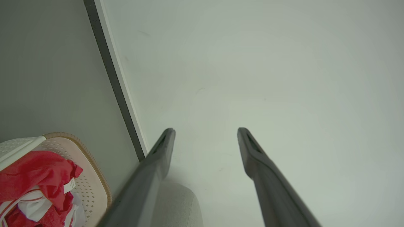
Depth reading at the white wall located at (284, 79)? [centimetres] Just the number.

53.4

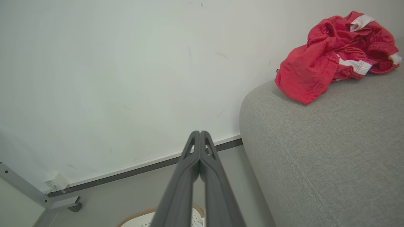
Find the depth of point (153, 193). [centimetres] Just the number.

70.9

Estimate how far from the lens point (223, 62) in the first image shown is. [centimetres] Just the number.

53.7

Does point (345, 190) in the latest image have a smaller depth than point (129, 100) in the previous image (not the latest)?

yes

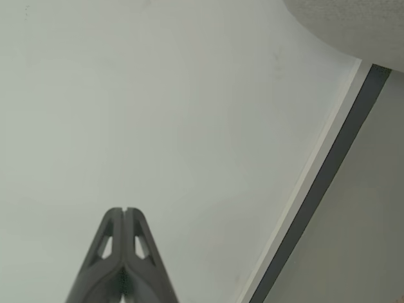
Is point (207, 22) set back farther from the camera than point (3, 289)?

no

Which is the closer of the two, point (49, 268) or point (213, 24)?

point (213, 24)

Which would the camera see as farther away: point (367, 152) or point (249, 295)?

point (249, 295)

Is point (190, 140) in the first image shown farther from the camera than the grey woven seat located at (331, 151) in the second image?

yes

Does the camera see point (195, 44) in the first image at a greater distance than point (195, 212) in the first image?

no

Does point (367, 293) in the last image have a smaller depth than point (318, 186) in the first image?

yes

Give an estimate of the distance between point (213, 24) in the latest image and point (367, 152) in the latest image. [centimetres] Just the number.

37.1

